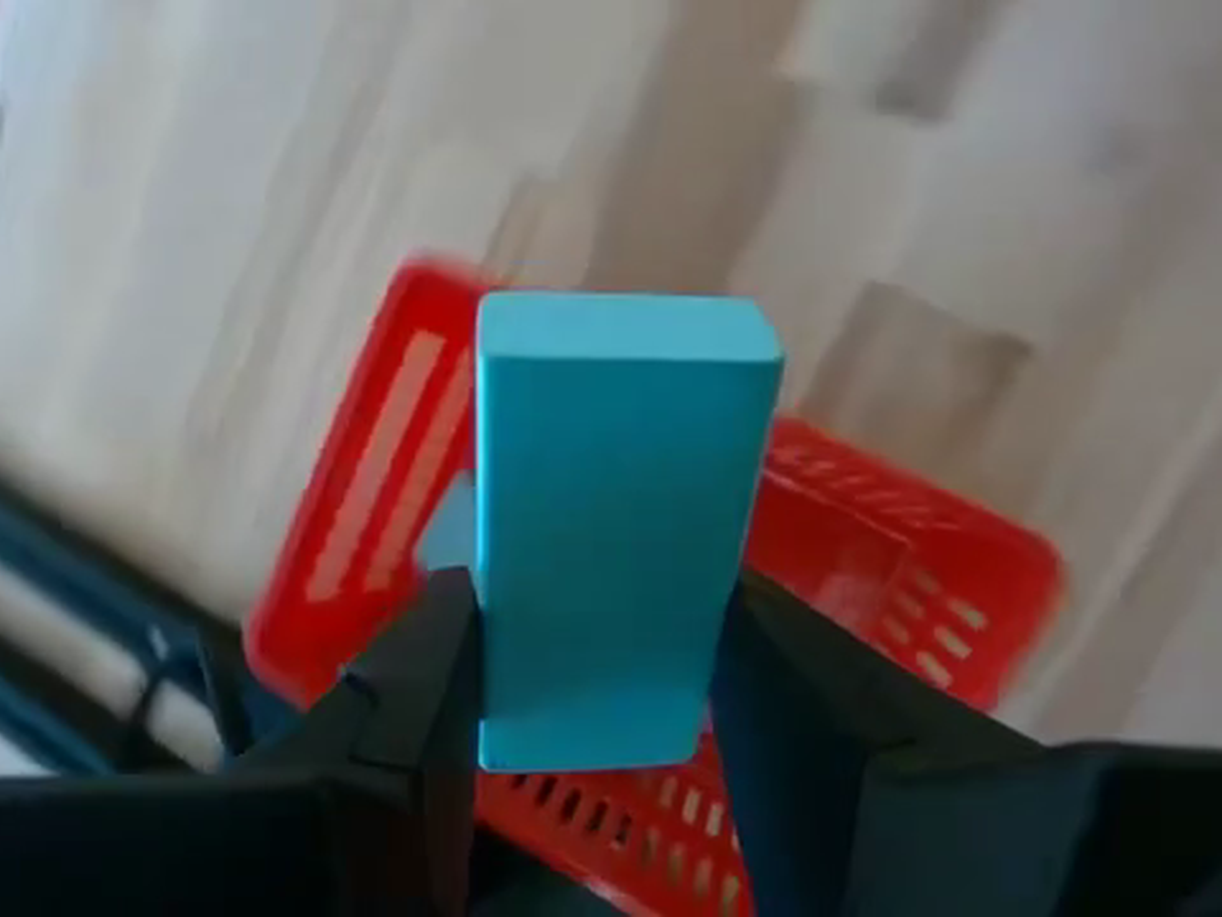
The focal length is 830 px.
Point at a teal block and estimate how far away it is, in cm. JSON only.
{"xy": [617, 485], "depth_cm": 8.5}
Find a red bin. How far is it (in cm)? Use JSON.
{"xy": [892, 546], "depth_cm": 21.4}
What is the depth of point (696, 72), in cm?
22.4
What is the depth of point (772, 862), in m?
0.080
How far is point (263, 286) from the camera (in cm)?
26.8
